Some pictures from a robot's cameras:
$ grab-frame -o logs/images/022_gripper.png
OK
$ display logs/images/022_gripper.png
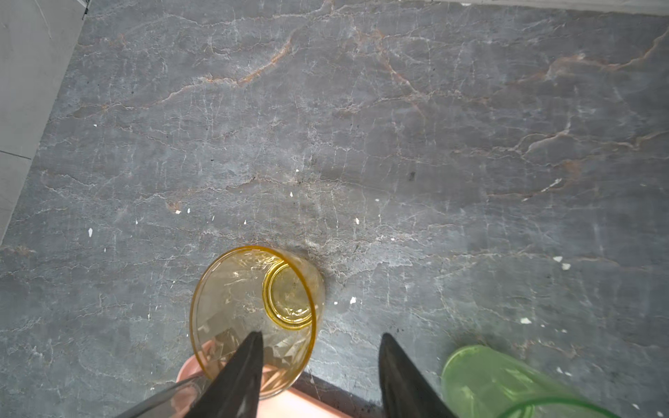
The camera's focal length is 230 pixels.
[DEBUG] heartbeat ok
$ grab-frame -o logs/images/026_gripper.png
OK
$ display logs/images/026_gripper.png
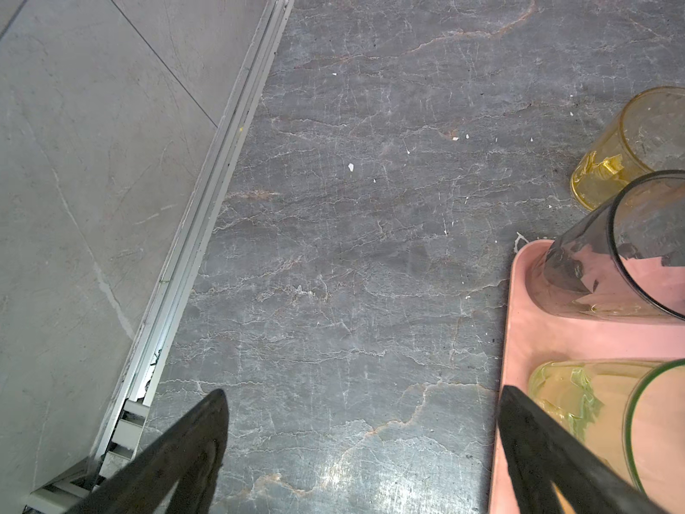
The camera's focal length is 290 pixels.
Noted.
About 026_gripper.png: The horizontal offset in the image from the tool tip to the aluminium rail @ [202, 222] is 20.3 cm to the left.
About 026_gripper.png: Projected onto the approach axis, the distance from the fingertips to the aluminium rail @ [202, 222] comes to 28.3 cm.
